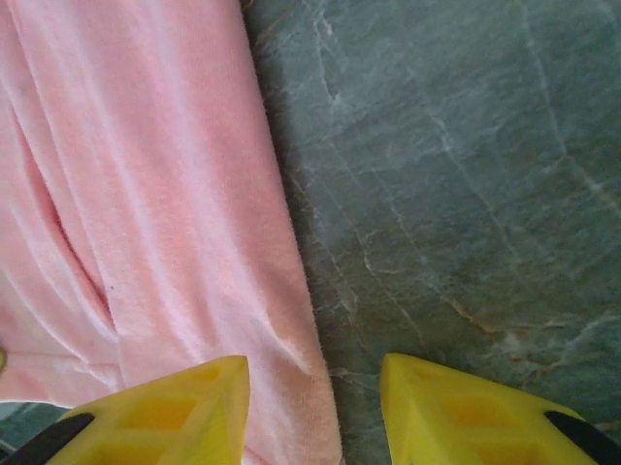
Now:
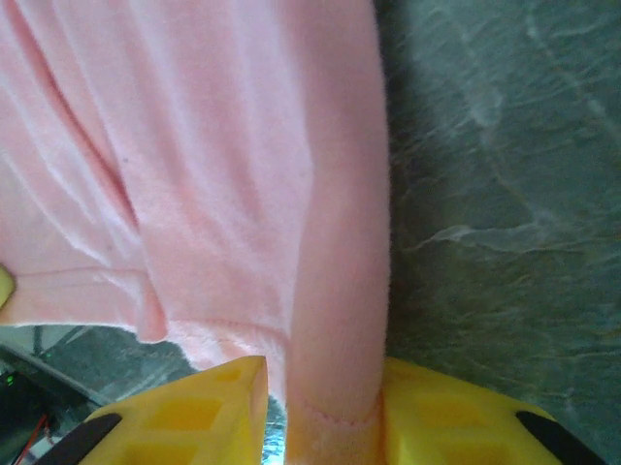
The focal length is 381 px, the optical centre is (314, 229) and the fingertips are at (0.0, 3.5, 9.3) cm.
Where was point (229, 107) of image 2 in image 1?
[192, 267]
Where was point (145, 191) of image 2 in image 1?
[126, 312]
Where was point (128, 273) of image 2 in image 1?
[107, 367]
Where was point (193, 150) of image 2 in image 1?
[166, 289]
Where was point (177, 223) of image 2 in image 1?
[150, 338]
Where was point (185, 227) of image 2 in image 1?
[157, 342]
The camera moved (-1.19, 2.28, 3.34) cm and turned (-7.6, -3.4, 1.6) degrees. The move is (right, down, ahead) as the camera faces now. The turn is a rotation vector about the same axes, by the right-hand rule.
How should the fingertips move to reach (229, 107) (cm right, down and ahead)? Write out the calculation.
Same point in image 1: (192, 267)
Lens distortion: small
With the camera's turn undone = (192, 267) rotated by (7.6, 3.4, -1.6) degrees = (217, 219)
Parallax in y = 219 - 107 = 112 px
Pixels from centre = 219 - 229 = -10 px
Depth = (focal length · move down - pixels from centre · move ahead) / parallax = (381 · 2.28 - (-10) · 3.34) / 112 = (868.68 - (-33.4)) / 112 = 902.08 / 112 = 8.1 cm
Right of the camera = (x - centre x) · depth / focal length = (229 - 314) · 8.1 / 381 = -1.8 cm
Down from the camera = (y - centre y) · depth / focal length = (107 - 229) · 8.1 / 381 = -2.6 cm
From the fingertips = (right, down, depth) - fingertips = (-1.8, -2.6, 8.1) - (0.0, 3.5, 9.3) = (-1.8, -6.1, -1.2) cm
If I closed now, would that point be between the fingertips? no
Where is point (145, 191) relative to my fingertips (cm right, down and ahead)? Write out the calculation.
Same point in image 1: (126, 312)
Lens distortion: small
With the camera's turn undone = (126, 312) rotated by (7.6, 3.4, -1.6) degrees = (158, 263)
Parallax in y = 263 - 191 = 72 px
Pixels from centre = 263 - 229 = 34 px
Depth = (focal length · move down - pixels from centre · move ahead) / parallax = (381 · 2.28 - 34 · 3.34) / 72 = (868.68 - 113.56) / 72 = 755.12 / 72 = 10.5 cm
Right of the camera = (x - centre x) · depth / focal length = (145 - 314) · 10.5 / 381 = -4.7 cm
Down from the camera = (y - centre y) · depth / focal length = (191 - 229) · 10.5 / 381 = -1.0 cm
From the fingertips = (right, down, depth) - fingertips = (-4.7, -1.0, 10.5) - (0.0, 3.5, 9.3) = (-4.7, -4.5, 1.2) cm
If I closed now, would that point be between the fingertips? no
